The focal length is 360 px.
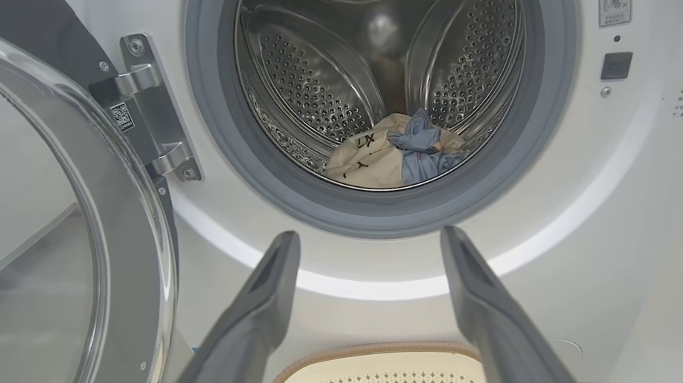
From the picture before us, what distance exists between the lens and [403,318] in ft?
1.417

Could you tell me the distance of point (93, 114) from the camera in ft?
0.598

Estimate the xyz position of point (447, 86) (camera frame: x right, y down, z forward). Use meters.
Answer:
(0.192, -0.191, 0.645)

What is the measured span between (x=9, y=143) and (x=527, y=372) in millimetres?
267

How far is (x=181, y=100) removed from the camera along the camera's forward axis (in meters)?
0.344

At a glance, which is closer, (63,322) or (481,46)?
(63,322)

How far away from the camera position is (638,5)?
0.256 m

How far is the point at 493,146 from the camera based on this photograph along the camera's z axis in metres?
0.347

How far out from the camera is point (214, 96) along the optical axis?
33.5 cm

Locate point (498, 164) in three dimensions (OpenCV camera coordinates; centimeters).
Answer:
(15.0, -2.6, 33.8)

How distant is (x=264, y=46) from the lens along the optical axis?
656 mm

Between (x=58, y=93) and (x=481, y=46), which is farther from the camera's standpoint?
(x=481, y=46)

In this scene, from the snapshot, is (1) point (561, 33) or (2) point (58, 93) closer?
(2) point (58, 93)

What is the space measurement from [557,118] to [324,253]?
0.274 meters

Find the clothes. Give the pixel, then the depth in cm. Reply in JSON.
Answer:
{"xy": [400, 154], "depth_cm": 48.2}

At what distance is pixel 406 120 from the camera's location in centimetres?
54.5

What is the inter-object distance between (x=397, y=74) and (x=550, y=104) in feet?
1.224

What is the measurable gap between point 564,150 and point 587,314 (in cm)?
21.7
